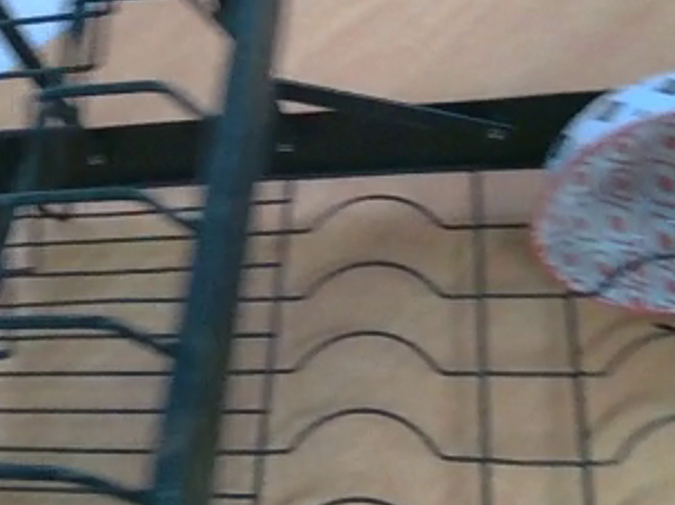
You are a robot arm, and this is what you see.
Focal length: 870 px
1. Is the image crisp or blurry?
Somewhat blurry
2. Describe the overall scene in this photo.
A dark wire dish rack stands over an orange-tan surface, seen from above. Patterned dishes, one with a red-and-white design, sit at the right side of the rack. Many of the rack's slots are empty, with curved wires running across them.
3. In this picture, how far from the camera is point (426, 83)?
47.7 centimeters
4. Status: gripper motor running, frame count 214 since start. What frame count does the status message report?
The status message reports a frame count of 214.
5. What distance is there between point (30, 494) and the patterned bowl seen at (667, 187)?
30.1 centimeters
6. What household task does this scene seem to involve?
Putting dishes on a rack
